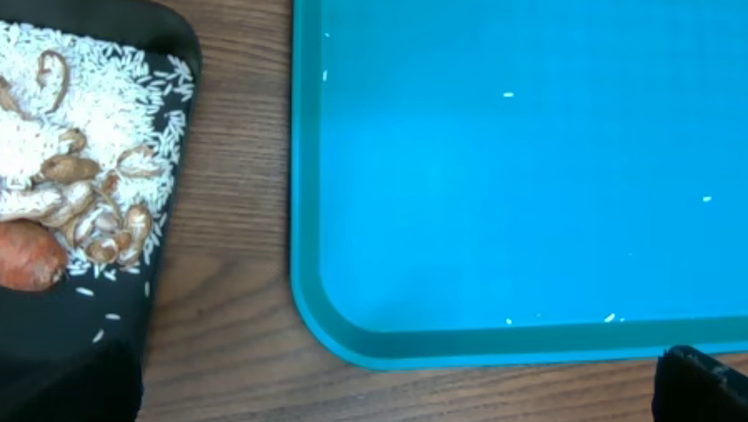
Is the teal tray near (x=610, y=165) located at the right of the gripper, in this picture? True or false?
True

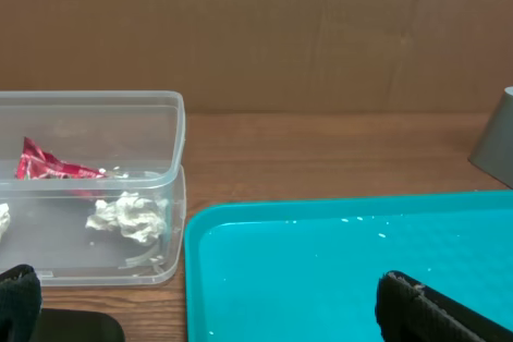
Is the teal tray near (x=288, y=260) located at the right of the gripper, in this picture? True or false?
True

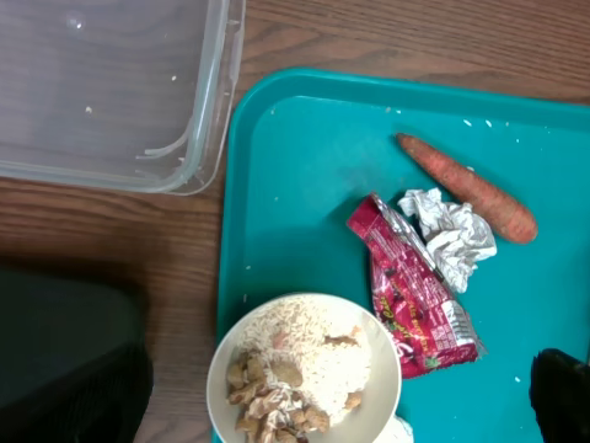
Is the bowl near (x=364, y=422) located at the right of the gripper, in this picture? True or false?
True

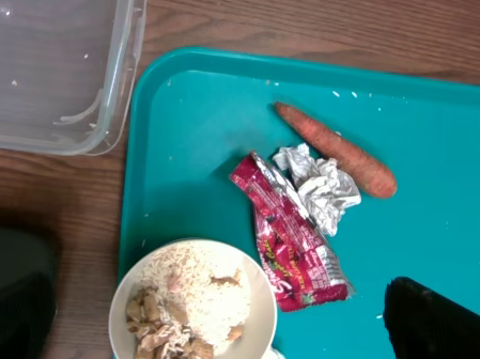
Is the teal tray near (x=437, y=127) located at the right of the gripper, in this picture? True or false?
True

